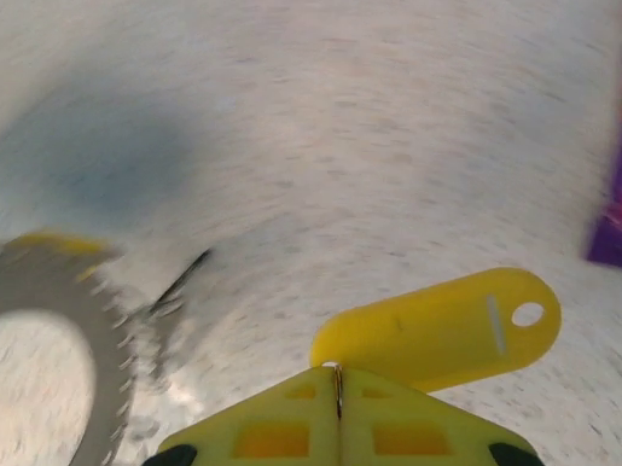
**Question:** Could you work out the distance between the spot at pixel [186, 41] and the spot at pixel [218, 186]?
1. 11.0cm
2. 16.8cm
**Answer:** 1

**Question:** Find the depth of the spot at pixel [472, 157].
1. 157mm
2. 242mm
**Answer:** 2

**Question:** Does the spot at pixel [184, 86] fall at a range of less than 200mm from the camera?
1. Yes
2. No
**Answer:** 2

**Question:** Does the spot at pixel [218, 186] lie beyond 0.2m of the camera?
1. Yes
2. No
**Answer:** 1

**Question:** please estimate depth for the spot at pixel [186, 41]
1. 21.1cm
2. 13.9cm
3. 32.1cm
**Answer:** 3

